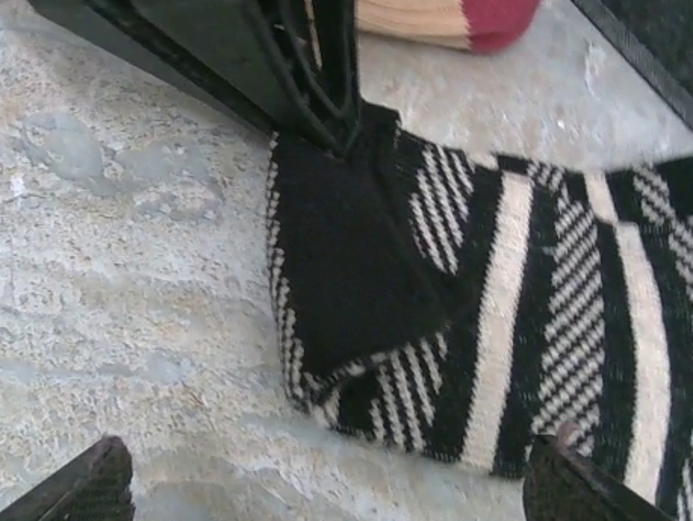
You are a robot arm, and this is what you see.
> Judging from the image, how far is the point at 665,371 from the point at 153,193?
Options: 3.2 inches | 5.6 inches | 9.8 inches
5.6 inches
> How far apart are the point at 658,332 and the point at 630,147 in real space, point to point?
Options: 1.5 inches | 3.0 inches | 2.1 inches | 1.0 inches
3.0 inches
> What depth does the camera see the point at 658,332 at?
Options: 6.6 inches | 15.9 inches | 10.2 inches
6.6 inches
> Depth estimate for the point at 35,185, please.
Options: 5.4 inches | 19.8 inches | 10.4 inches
5.4 inches
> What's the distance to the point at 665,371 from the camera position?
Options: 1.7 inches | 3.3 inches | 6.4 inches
6.4 inches
